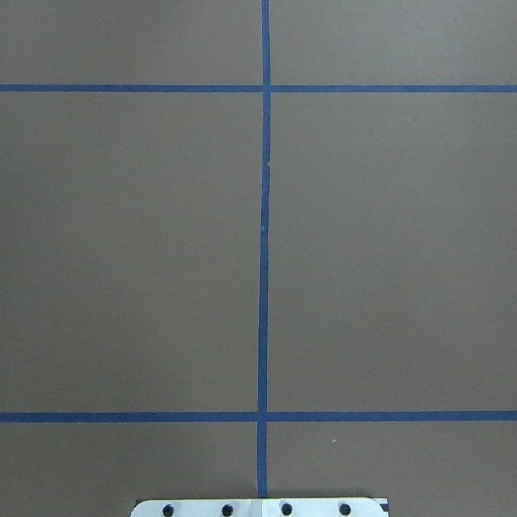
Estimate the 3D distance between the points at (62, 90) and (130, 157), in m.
0.133
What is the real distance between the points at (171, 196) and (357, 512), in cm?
40.7
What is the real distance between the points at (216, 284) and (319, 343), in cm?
13.7
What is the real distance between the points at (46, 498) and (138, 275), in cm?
25.1
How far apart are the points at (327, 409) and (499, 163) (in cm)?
36.6
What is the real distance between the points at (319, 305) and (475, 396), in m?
0.199
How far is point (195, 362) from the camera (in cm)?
78.0
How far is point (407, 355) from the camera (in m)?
0.786
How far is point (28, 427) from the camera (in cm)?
75.2
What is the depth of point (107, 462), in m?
0.740
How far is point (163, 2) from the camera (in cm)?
94.3
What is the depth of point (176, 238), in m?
0.829
